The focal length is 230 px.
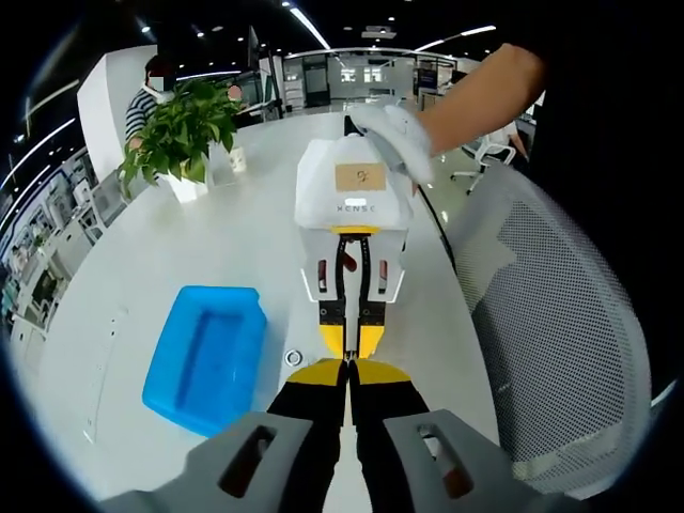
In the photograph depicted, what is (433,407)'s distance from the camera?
0.18m

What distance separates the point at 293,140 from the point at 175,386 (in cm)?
94.7

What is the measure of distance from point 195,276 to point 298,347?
9.23 inches

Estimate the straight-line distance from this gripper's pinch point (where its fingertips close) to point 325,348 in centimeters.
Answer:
12.9

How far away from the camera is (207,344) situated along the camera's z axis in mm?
234

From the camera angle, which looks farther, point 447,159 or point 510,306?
point 447,159

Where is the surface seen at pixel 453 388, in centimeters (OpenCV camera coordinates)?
(11.2, 13.7, 18.7)

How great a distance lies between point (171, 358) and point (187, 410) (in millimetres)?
67

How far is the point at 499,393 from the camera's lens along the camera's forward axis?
0.607 feet

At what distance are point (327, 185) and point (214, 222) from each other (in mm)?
439

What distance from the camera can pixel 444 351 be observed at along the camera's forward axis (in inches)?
8.69

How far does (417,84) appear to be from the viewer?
161.69 inches

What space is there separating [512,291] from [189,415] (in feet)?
1.35

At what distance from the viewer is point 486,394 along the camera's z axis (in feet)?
0.57

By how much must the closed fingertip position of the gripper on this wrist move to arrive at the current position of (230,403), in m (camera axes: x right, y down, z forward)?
(-0.105, 0.069, 0.032)

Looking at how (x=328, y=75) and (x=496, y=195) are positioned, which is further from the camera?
(x=328, y=75)

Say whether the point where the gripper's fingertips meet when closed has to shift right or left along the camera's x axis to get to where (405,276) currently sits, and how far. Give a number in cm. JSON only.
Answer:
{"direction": "right", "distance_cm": 7.8}

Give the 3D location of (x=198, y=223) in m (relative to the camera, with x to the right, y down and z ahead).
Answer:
(-0.346, -0.078, 0.444)

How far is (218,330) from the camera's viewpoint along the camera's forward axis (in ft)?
0.82

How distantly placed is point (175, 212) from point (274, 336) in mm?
534

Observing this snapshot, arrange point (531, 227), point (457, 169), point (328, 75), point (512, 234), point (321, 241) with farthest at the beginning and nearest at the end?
point (328, 75), point (457, 169), point (512, 234), point (531, 227), point (321, 241)

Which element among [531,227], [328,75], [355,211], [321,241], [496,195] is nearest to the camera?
[355,211]

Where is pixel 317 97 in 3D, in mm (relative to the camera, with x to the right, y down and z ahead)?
(-722, -4098, 4729)

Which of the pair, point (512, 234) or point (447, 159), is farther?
point (447, 159)

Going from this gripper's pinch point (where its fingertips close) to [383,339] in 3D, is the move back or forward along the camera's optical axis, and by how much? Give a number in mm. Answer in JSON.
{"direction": "forward", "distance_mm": 123}

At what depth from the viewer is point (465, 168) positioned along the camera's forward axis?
2385mm

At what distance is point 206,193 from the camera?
0.56m
